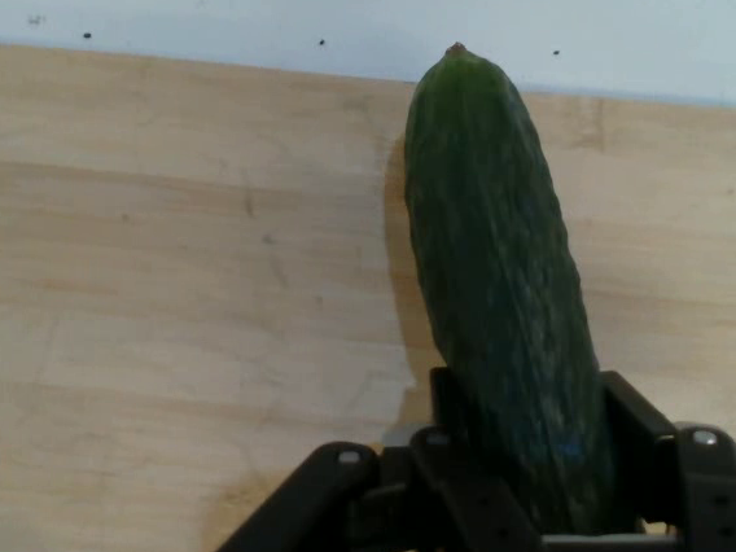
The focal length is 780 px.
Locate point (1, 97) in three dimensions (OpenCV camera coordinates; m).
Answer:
(-0.128, -0.062, 0.279)

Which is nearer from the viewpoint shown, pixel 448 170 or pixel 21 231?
pixel 448 170

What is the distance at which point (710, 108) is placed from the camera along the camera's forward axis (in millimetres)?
266

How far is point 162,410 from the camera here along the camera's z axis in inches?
9.58

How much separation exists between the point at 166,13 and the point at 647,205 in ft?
0.625

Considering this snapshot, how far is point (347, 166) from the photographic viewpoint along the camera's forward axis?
0.873 ft

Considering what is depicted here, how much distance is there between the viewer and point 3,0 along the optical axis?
307 mm

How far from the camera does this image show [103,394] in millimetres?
246

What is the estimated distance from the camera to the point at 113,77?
28.0cm

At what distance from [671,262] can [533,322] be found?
115 millimetres

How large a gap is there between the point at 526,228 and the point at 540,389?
0.034 metres

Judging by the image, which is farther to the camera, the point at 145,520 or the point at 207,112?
the point at 207,112

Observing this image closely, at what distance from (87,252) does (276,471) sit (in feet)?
0.314

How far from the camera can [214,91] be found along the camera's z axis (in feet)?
0.907

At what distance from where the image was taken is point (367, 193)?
10.34 inches

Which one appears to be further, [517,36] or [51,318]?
[517,36]

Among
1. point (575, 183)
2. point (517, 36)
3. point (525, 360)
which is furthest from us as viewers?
point (517, 36)

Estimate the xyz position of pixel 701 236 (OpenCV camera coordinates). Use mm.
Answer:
(107, -13, 251)

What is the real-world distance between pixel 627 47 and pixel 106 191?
192mm

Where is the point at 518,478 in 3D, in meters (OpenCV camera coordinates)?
(0.028, 0.038, 0.147)

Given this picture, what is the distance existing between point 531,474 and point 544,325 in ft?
0.095

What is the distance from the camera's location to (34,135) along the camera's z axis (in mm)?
274

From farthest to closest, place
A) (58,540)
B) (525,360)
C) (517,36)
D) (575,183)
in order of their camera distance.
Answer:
1. (517,36)
2. (575,183)
3. (58,540)
4. (525,360)
